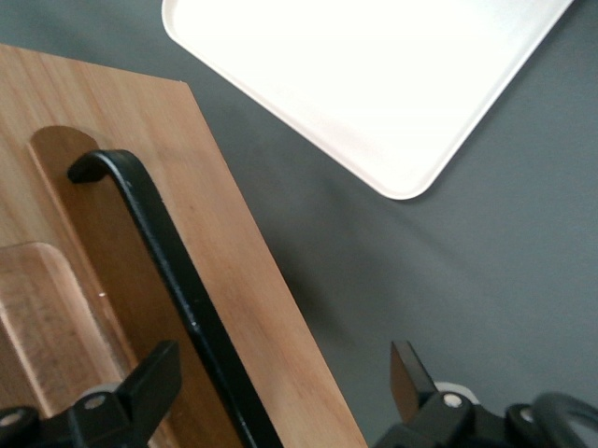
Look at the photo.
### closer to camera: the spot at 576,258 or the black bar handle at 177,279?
The black bar handle at 177,279.

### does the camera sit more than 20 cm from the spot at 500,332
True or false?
True.

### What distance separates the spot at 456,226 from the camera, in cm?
Around 34.2 cm.

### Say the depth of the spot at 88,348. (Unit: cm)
Around 14.8 cm.

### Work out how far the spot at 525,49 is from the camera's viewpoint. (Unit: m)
Around 0.289 m.

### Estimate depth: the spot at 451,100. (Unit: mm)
Around 320 mm.

